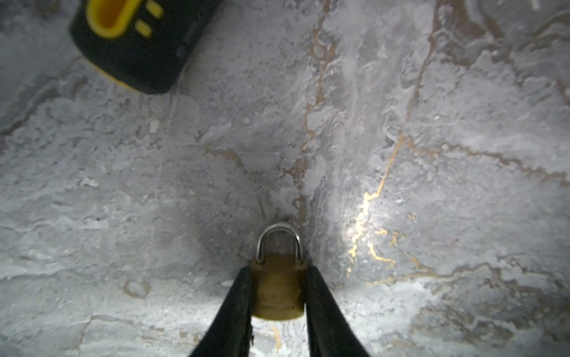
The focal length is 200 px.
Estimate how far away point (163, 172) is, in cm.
8.8
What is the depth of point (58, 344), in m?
0.11
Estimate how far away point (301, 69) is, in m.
0.08
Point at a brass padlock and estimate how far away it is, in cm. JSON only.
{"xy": [278, 270], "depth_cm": 8.6}
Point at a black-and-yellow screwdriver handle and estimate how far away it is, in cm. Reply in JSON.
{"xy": [135, 37], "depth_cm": 5.3}
